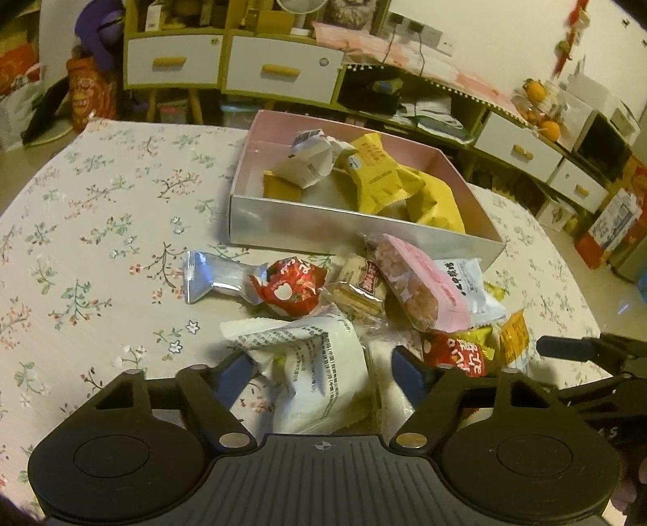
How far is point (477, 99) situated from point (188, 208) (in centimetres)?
107.4

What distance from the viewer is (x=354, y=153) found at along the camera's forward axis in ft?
0.984

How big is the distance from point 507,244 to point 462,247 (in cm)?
15.9

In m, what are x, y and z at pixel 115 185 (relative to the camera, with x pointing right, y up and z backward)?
(-0.222, 0.100, -0.253)

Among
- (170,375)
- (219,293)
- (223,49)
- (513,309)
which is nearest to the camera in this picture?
(170,375)

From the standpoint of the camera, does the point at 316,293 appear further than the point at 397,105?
No

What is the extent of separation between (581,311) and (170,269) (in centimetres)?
49.4

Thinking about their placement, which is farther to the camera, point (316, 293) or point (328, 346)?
point (316, 293)

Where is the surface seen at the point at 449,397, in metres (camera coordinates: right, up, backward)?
(0.036, -0.034, -0.077)

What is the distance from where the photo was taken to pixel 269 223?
221 millimetres

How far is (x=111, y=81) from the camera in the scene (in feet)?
2.555

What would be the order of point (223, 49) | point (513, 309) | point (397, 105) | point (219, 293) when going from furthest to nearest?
point (397, 105) → point (223, 49) → point (513, 309) → point (219, 293)

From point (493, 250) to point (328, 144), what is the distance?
18.3cm

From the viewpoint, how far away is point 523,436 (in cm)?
5.2

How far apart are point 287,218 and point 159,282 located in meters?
0.107

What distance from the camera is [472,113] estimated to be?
92.4cm

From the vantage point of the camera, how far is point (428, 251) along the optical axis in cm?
25.4

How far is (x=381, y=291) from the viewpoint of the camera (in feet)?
0.676

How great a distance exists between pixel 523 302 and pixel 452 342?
17.3 cm

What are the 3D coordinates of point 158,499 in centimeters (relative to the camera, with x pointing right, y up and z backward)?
(-3.0, -4.0, -3.8)

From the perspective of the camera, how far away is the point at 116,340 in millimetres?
162

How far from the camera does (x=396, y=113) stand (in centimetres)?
93.8

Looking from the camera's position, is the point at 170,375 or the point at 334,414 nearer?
the point at 334,414
